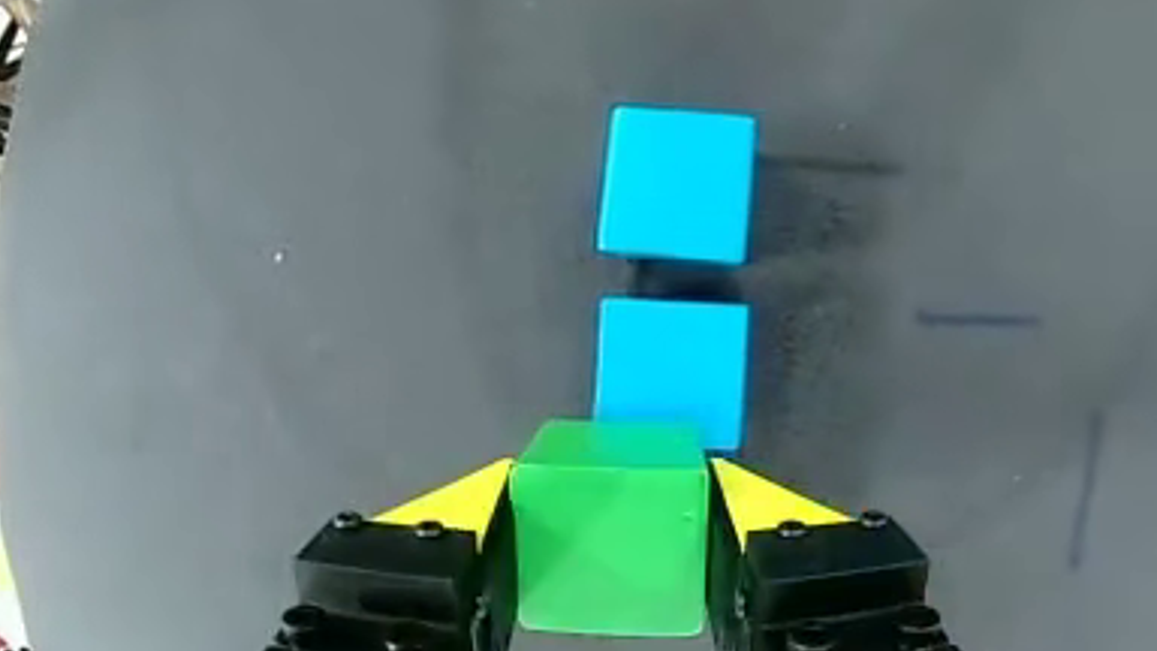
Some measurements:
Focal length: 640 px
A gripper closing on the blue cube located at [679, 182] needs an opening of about thirty millimetres.
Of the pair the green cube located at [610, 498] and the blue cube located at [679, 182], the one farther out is the blue cube.
